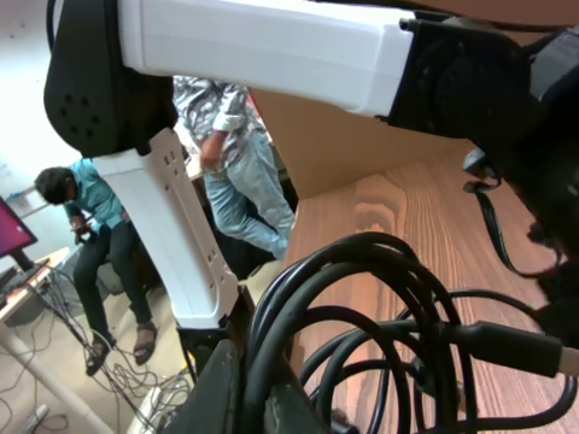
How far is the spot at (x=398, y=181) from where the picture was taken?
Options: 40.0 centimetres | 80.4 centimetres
80.4 centimetres

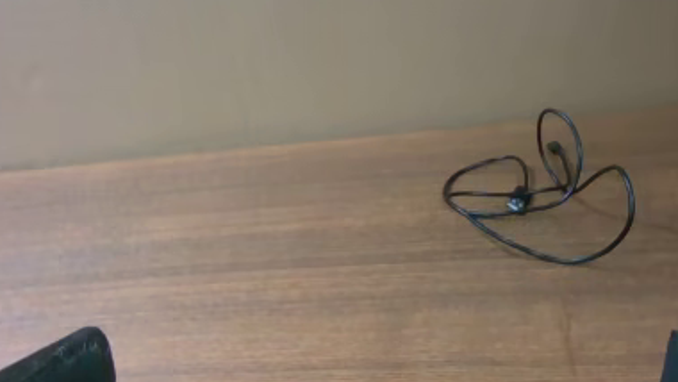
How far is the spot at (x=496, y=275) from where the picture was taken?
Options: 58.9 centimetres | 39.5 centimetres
39.5 centimetres

